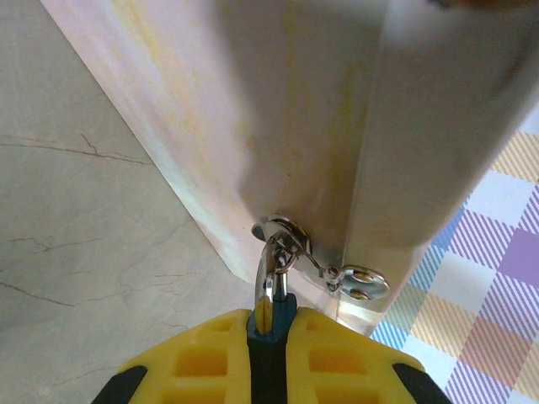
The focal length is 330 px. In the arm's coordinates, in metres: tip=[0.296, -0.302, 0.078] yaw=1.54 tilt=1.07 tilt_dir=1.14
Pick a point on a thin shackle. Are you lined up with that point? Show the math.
Thin shackle: at (271, 269)
Where the gripper would land if lowered straight down: (119, 244)
Gap right in the image ~ 0.005 m
Gap up in the image ~ 0.020 m, after correcting for the viewing angle (in raw pixels, the point is below the landing spot)
Image right, in the arm's axes = (cos(yaw), sin(yaw)) = (cos(1.54), sin(1.54)) = (0.031, 1.000)
Image up, in the arm's axes = (-sin(yaw), cos(yaw)) = (-1.000, 0.031)
Move = gap right * image right + gap up * image up = 0.005 * (0.031, 1.000) + 0.020 * (-1.000, 0.031) = (-0.020, 0.006) m
New position = tip + move = (0.296, -0.302) + (-0.020, 0.006) = (0.276, -0.296) m
Length of the move = sqrt((-0.020)**2 + 0.006**2) = 0.021 m
Lined up (within 0.02 m)? 0.021 >= 0.02, so no
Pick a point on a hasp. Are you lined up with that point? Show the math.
Hasp: at (358, 282)
Where the gripper would land if lowered straight down: (119, 244)
Gap right in the image ~ 0.015 m
Gap up in the image ~ 0.016 m, after correcting for the viewing angle (in raw pixels, the point is below the landing spot)
Image right, in the arm's axes = (cos(yaw), sin(yaw)) = (cos(1.54), sin(1.54)) = (0.031, 1.000)
Image up, in the arm's axes = (-sin(yaw), cos(yaw)) = (-1.000, 0.031)
Move = gap right * image right + gap up * image up = 0.015 * (0.031, 1.000) + 0.016 * (-1.000, 0.031) = (-0.016, 0.015) m
New position = tip + move = (0.296, -0.302) + (-0.016, 0.015) = (0.280, -0.287) m
Length of the move = sqrt((-0.016)**2 + 0.015**2) = 0.022 m
Lined up (within 0.02 m)? 0.022 >= 0.02, so no
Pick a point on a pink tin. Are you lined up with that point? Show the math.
Pink tin: at (278, 126)
Where the gripper would land if lowered straight down: (119, 244)
Gap right in the image ~ 0.011 m
Gap up in the image ~ 0.057 m
Image right, in the arm's axes = (cos(yaw), sin(yaw)) = (cos(1.54), sin(1.54)) = (0.031, 1.000)
Image up, in the arm's axes = (-sin(yaw), cos(yaw)) = (-1.000, 0.031)
Move = gap right * image right + gap up * image up = 0.011 * (0.031, 1.000) + 0.057 * (-1.000, 0.031) = (-0.057, 0.013) m
New position = tip + move = (0.296, -0.302) + (-0.057, 0.013) = (0.239, -0.289) m
Length of the move = sqrt((-0.057)**2 + 0.013**2) = 0.058 m
Lined up (within 0.02 m)? 0.058 >= 0.02, so no
